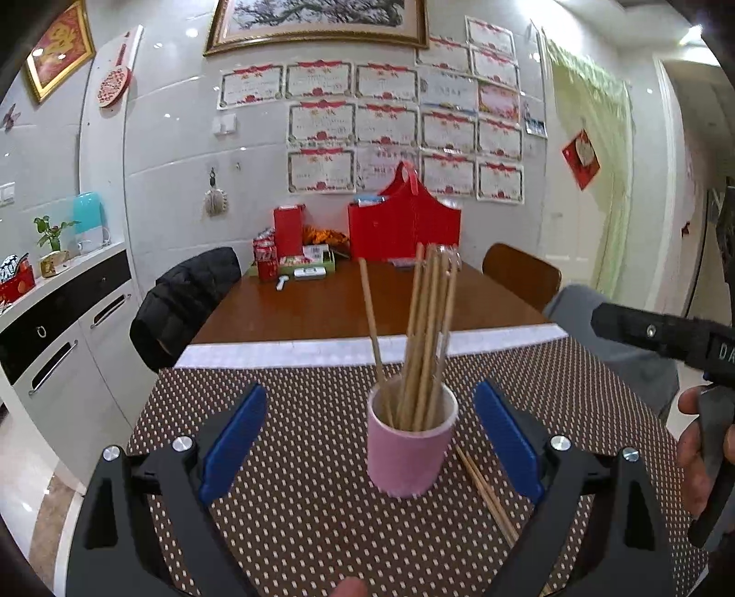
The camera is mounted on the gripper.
Q: I want to know how far the brown dotted placemat at pixel 299,496 is from the camera. Report lengths in centimeters. Answer in a sentence.
A: Looking through the camera, the brown dotted placemat at pixel 299,496 is about 23.9 centimeters away.
Q: I want to know how far the pink cup at pixel 410,444 is from the camera. Report lengths in centimeters. Answer in a sentence.
A: Looking through the camera, the pink cup at pixel 410,444 is about 20.7 centimeters away.
Q: I want to know how far point 313,317 is from the camera. Report lengths in centimeters. Answer in a sentence.
A: Looking through the camera, point 313,317 is about 60.5 centimeters away.
Q: I want to know how far point 235,525 is from the camera. Report lengths in centimeters. Answer in a sentence.
A: Looking through the camera, point 235,525 is about 19.2 centimeters away.
Q: I want to know how far point 530,197 is from the camera. Report lengths in centimeters. Answer in a sentence.
A: Looking through the camera, point 530,197 is about 118.2 centimeters away.
Q: I want to know how far point 280,311 is from the camera. Report lengths in centimeters. Answer in a sentence.
A: Looking through the camera, point 280,311 is about 62.9 centimeters away.
Q: Work out how far point 465,86 is from the camera's viewpoint. Report lengths in centimeters. Answer in a sentence.
A: Along the camera's viewing axis, point 465,86 is 91.4 centimeters out.
